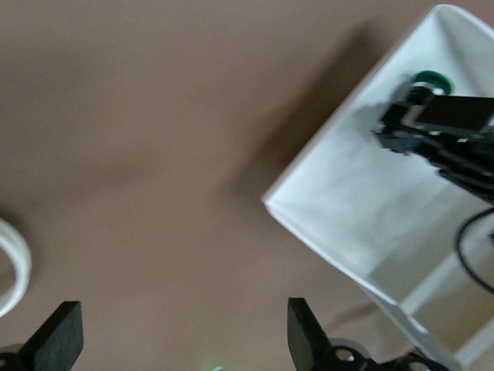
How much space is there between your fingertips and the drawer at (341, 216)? 33.7 cm
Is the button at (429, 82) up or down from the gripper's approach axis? up
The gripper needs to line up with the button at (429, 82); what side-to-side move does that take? right by 24.3 cm
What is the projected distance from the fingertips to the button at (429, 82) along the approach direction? 21.4 cm
